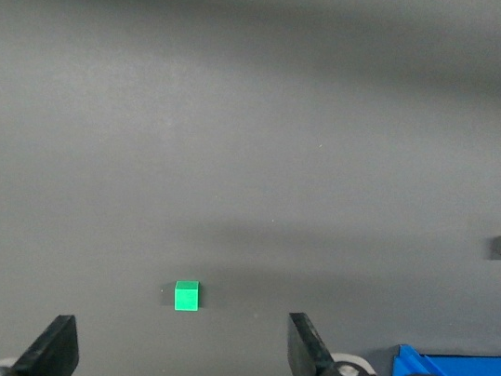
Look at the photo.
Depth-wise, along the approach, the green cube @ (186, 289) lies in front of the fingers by 0.393m.
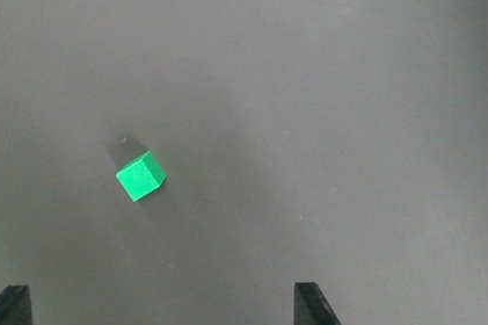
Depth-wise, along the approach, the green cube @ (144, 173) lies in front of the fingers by 0.316m.
